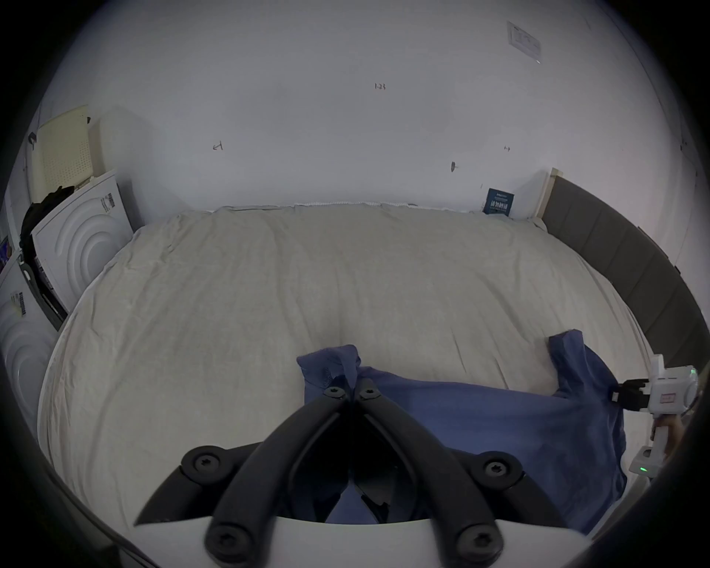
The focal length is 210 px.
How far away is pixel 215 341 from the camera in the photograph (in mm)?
275

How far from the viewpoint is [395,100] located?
56.7 centimetres

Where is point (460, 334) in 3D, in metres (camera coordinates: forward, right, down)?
(0.313, 0.172, 0.080)

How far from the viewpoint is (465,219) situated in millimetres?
717

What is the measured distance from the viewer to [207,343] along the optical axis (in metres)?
0.271

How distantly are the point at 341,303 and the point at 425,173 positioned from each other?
71.5cm

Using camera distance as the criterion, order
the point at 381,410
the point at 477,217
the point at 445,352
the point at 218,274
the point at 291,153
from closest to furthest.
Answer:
the point at 381,410, the point at 445,352, the point at 218,274, the point at 291,153, the point at 477,217

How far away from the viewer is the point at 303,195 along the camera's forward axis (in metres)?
0.799

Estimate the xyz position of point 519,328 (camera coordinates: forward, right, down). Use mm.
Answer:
(320, 316, 84)

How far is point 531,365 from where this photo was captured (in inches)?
10.29

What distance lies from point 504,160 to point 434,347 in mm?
967

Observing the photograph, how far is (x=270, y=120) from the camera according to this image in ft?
1.912

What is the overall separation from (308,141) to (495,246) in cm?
74.9

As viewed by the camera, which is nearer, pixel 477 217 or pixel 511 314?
pixel 511 314

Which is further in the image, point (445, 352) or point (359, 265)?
point (359, 265)

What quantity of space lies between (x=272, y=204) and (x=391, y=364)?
31.89 inches

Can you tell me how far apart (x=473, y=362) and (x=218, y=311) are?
429 millimetres

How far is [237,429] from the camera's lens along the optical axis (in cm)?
18.9

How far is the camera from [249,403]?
21.6 cm

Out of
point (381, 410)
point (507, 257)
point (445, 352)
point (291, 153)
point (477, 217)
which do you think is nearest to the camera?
point (381, 410)

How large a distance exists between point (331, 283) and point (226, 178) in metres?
0.743

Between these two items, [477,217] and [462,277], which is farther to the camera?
[477,217]

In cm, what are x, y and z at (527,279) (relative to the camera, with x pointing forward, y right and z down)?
(43.6, 45.3, -1.6)
